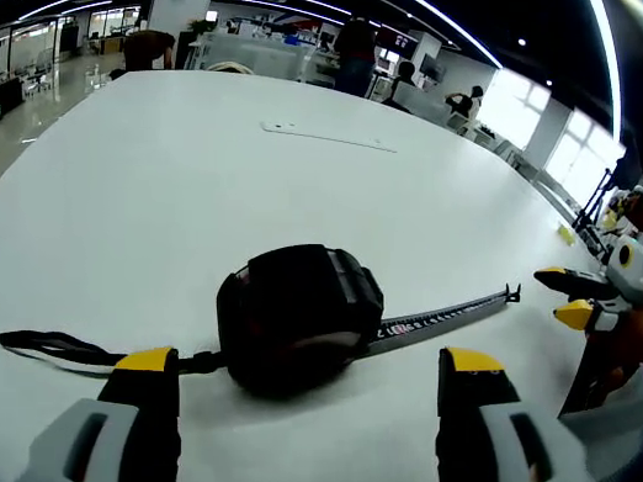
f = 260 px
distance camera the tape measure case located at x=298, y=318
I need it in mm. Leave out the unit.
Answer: 98
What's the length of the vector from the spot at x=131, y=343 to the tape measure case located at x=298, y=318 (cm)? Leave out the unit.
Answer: 11.9
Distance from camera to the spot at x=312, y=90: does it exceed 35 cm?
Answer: yes
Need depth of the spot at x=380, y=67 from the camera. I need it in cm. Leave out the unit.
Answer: 306.9
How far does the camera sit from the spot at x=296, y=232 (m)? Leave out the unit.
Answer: 0.246
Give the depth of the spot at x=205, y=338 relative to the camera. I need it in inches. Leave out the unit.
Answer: 5.8
